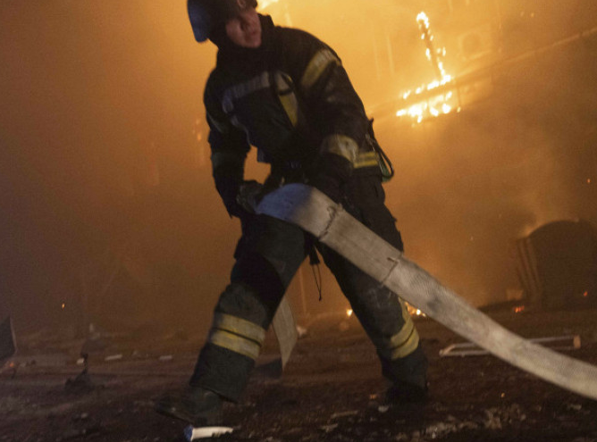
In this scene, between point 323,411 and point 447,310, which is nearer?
point 447,310

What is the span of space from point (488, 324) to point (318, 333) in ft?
20.9

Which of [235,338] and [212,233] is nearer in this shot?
[235,338]

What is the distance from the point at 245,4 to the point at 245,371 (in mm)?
1534

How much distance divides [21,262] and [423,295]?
723 inches

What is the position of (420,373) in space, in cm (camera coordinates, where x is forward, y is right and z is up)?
(248, 52, -65)

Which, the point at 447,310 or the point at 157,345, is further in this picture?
the point at 157,345

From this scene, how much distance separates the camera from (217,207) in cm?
1502

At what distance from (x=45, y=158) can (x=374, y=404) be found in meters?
18.0

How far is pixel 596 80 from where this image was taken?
32.0 feet

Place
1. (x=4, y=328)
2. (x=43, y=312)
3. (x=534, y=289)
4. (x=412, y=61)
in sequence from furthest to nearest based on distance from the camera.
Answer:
(x=43, y=312)
(x=412, y=61)
(x=534, y=289)
(x=4, y=328)

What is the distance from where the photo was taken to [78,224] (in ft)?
59.3

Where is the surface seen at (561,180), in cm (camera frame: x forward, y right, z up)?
(1017, 468, 72)

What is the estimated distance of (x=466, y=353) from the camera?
371 centimetres

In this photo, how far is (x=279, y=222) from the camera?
2252 millimetres

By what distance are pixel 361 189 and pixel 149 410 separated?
1.74m

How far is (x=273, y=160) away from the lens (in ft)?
8.39

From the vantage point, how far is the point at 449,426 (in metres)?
1.99

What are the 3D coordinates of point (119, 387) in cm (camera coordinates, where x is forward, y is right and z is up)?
(438, -136, -126)

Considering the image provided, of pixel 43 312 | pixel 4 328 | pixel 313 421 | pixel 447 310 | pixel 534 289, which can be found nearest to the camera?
pixel 447 310

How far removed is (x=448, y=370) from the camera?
130 inches

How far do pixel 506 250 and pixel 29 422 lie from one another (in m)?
9.28

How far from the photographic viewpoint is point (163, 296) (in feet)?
50.0
